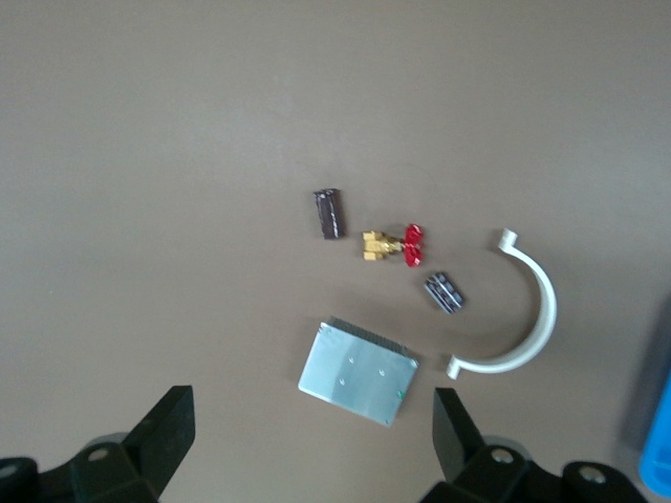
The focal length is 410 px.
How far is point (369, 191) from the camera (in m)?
0.517
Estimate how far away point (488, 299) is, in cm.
51.7
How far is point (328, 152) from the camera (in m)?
0.517
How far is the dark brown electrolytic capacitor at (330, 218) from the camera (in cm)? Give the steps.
Real span ≈ 6.2 cm
Edge pixels: (325, 188), (334, 238)
Span in the image = √((334 - 325)² + (238 - 188)²) = 51 px
Depth = focal length · real span / span in the image = 410 · 6.2 / 51 = 49.8 cm
